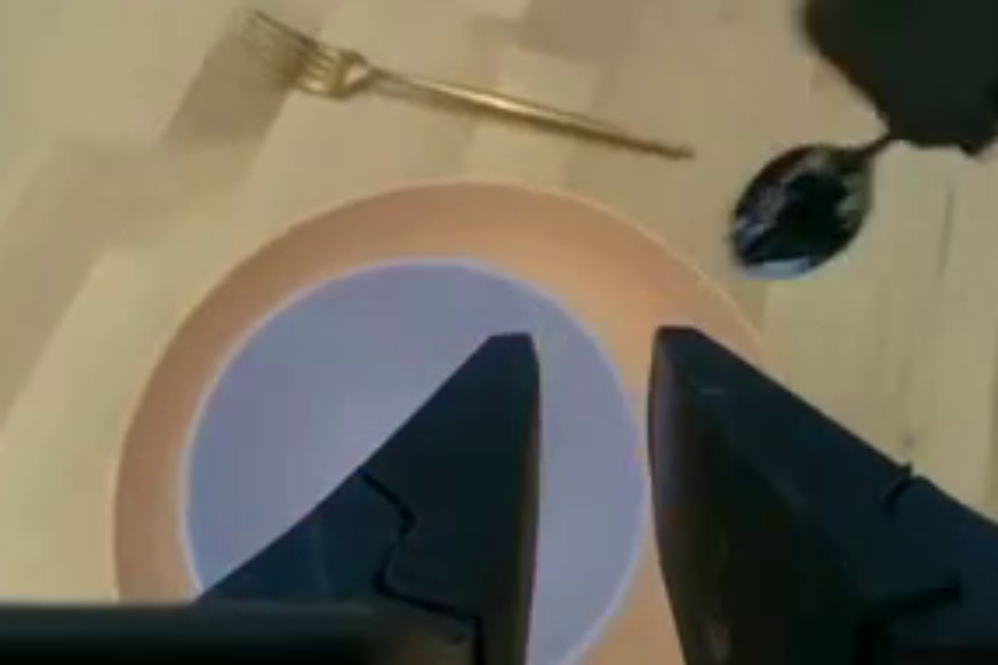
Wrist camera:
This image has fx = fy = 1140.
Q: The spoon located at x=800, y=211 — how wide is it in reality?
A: 4.3 cm
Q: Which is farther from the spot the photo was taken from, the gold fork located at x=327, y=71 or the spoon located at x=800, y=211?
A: the gold fork
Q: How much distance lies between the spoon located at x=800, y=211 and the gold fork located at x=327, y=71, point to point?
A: 27.5 cm
